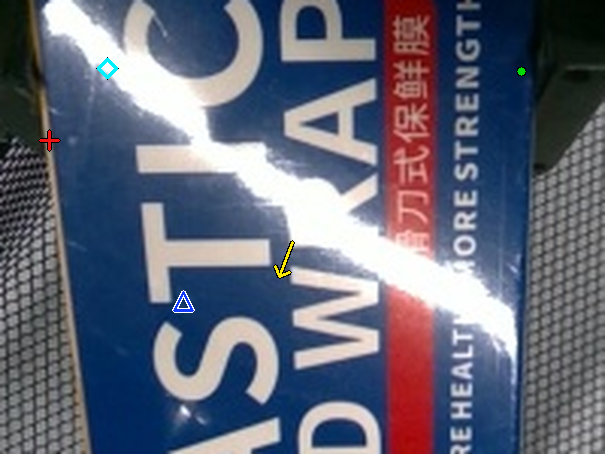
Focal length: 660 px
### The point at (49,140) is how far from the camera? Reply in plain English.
The point at (49,140) has a depth from the camera of 7.6cm.

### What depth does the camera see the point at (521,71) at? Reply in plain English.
The camera sees the point at (521,71) at a depth of 6.9cm.

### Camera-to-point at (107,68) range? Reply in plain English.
The point at (107,68) has a depth from the camera of 7.3cm.

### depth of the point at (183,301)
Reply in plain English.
The point at (183,301) is at a depth of 7.9cm.

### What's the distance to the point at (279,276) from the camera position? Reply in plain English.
From where the picture was taken, the point at (279,276) is about 7.7cm away.

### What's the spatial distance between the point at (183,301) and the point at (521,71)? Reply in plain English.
The Euclidean distance from the point at (183,301) to the point at (521,71) measures 4.7cm.

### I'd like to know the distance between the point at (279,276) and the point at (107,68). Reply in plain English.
The actual distance between the point at (279,276) and the point at (107,68) is close to 3.0cm.

